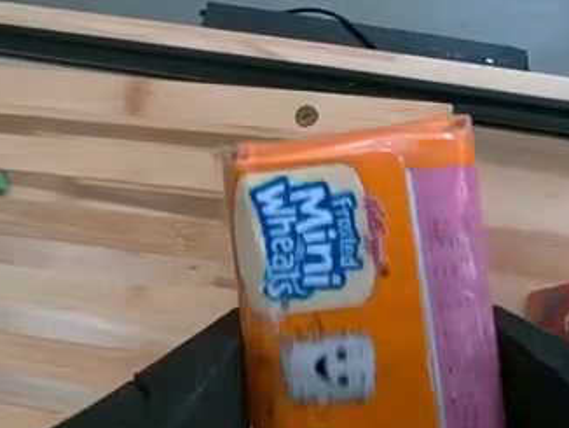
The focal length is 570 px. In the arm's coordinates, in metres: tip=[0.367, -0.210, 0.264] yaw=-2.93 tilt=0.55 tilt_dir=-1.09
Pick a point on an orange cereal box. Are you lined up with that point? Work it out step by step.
Orange cereal box: pixel (363, 353)
Going straight down, the gripper lands at: (373, 327)
Error right in the image: about 0.000 m
Error up in the image: about -0.004 m
Image right, in the arm's axes = (cos(yaw), sin(yaw)) = (cos(-2.93), sin(-2.93)) = (-0.978, -0.210)
Image up, in the arm's axes = (-sin(yaw), cos(yaw)) = (0.210, -0.978)
Move = error right * image right + error up * image up = 0.000 * (-0.978, -0.210) + (-0.004) * (0.210, -0.978) = (-0.001, 0.004) m
New position = tip + move = (0.367, -0.210) + (-0.001, 0.004) = (0.366, -0.206) m
Distance to move = sqrt((-0.001)^2 + 0.004^2) = 0.004 m
Lined up (within 0.02 m)? 0.004 < 0.02, so yes
